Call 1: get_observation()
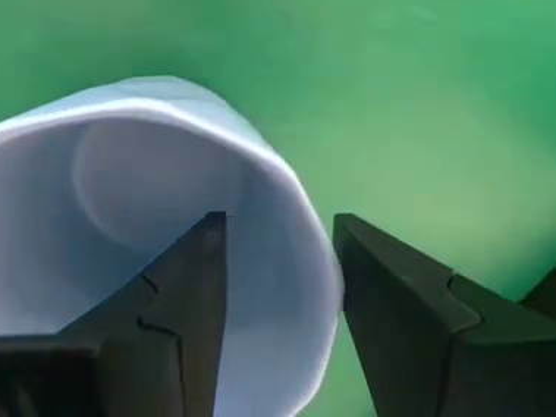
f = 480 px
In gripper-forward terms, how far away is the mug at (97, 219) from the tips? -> 4 centimetres
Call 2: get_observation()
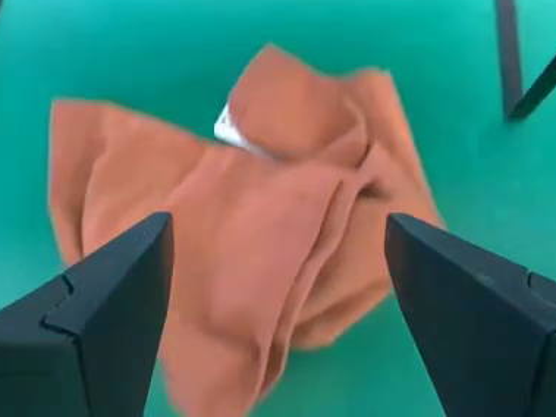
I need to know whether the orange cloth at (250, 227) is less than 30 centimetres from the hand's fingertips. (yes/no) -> yes
